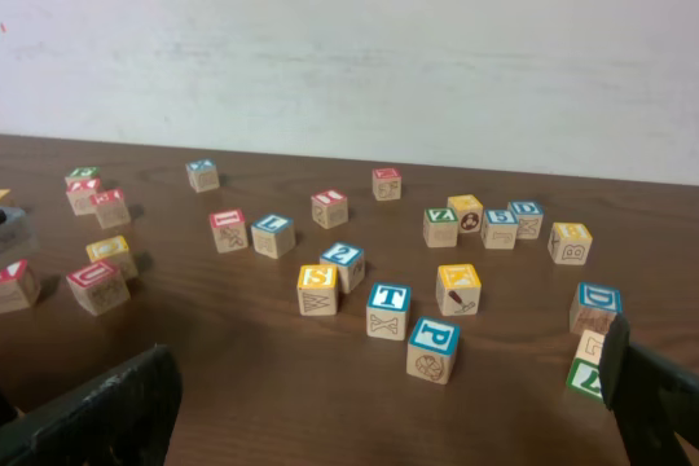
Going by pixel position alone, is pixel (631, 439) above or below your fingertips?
below
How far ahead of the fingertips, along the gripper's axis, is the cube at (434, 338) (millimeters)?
157 millimeters
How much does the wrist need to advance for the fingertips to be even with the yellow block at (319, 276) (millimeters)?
226 millimeters
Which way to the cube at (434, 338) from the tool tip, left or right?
right
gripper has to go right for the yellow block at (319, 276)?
no
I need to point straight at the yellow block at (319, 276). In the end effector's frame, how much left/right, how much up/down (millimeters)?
left by 58 millimeters; down by 105 millimeters
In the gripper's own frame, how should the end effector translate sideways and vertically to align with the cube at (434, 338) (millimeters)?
right by 30 millimeters; down by 113 millimeters
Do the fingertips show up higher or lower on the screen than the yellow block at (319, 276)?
lower
